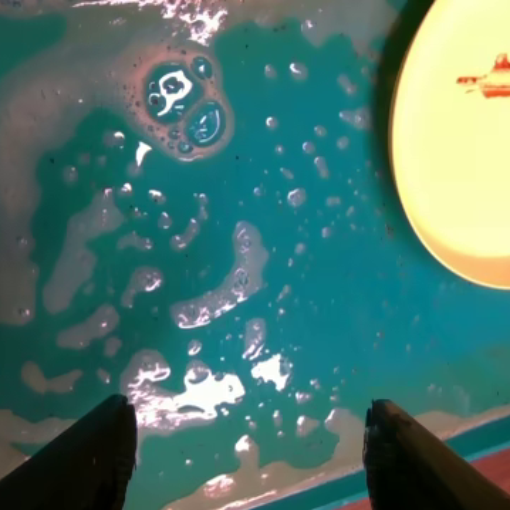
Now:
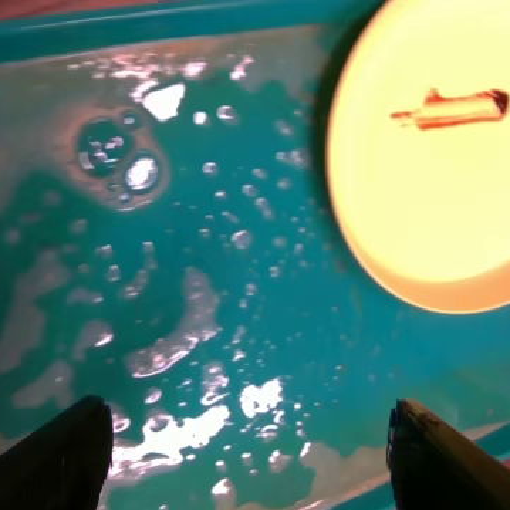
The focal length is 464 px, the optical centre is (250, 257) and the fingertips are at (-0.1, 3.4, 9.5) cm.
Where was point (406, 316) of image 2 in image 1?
[449, 288]
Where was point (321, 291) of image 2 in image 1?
[369, 256]
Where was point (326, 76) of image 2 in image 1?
[393, 34]
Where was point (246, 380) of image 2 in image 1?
[286, 339]
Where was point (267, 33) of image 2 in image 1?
out of view
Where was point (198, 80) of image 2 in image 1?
[267, 28]
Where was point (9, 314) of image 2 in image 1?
[60, 254]
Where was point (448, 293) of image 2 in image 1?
[494, 267]
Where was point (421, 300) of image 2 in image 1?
[467, 272]
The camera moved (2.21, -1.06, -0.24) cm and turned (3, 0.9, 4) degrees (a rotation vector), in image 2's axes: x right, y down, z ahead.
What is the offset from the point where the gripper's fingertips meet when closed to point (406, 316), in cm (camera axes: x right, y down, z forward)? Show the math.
Match in image 1: (449, 288)
Lens distortion: small
Without the rotation = (449, 288) rotated by (-3, -0.9, -4) degrees = (444, 299)
Shift in x = 444 − 406 = 38 px
Pixels from centre = 444 − 250 = 194 px
Depth = (focal length × move right − pixels from centre × move ahead) / shift = (464 × 2.21 − 194 × (-0.24)) / 38 = (1025.44 − (-46.56)) / 38 = 1072 / 38 = 28.2 cm
Right of the camera ≈ 9.6 cm
Down from the camera ≈ 3.7 cm
From the fingertips = (right, down, depth) − fingertips = (9.6, 3.7, 28.2) − (-0.1, 3.4, 9.5) = (9.7, 0.3, 18.7) cm
Between the fingers? no
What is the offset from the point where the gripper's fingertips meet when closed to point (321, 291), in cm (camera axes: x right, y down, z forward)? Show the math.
Match in image 1: (369, 256)
Lens distortion: small
Without the rotation = (369, 256) rotated by (-3, -0.9, -4) degrees = (362, 272)
Shift in x = 362 − 321 = 41 px
Pixels from centre = 362 − 250 = 112 px
Depth = (focal length × move right − pixels from centre × move ahead) / shift = (464 × 2.21 − 112 × (-0.24)) / 41 = (1025.44 − (-26.88)) / 41 = 1052.32 / 41 = 25.7 cm
Right of the camera = (x − centre x) × depth / focal length = (321 − 250) × 25.7 / 464 = 3.9 cm
Down from the camera = (y − centre y) × depth / focal length = (291 − 257) × 25.7 / 464 = 1.9 cm
From the fingertips = (right, down, depth) − fingertips = (3.9, 1.9, 25.7) − (-0.1, 3.4, 9.5) = (4.0, -1.5, 16.2) cm
Between the fingers? no
